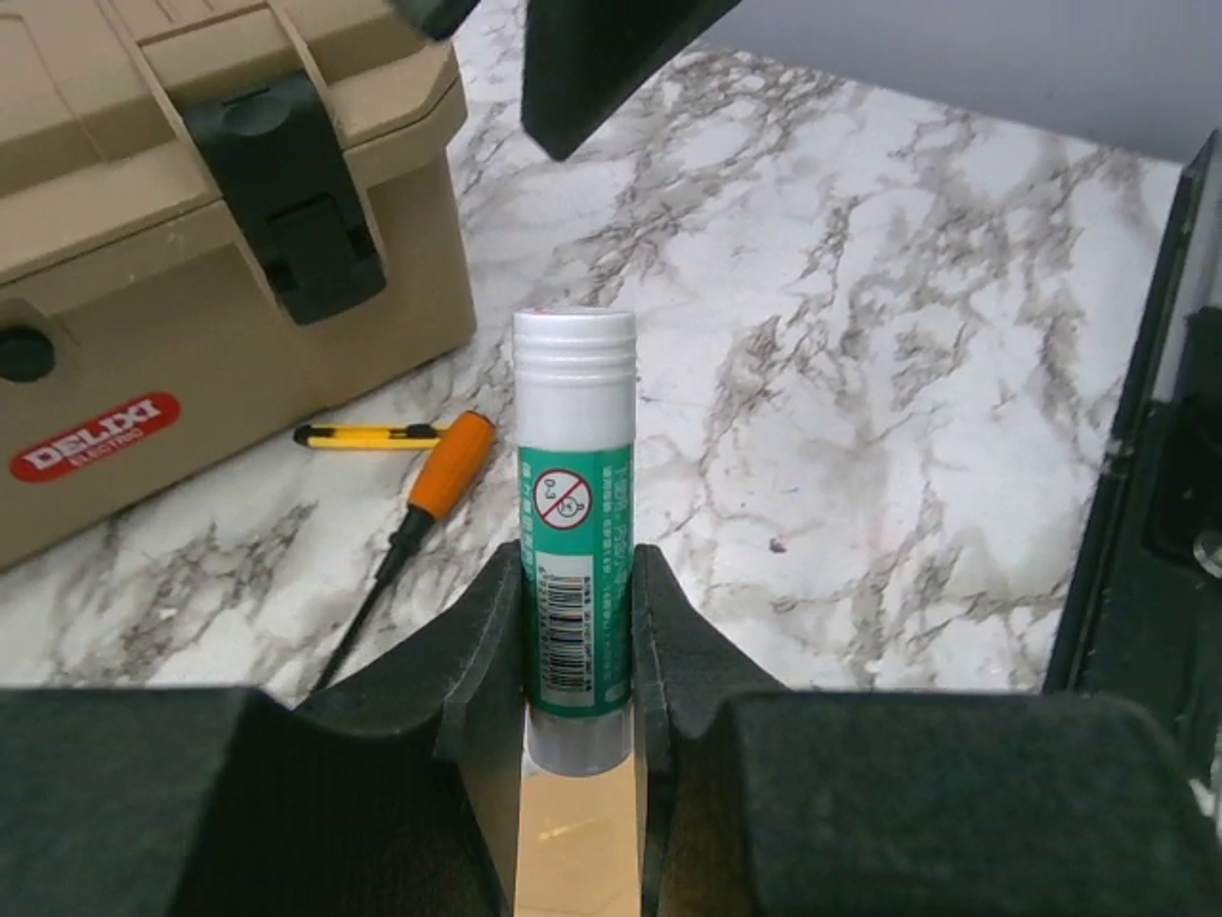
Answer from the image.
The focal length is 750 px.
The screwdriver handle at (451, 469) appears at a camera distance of 41 cm.
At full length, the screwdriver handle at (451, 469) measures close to 6 cm.
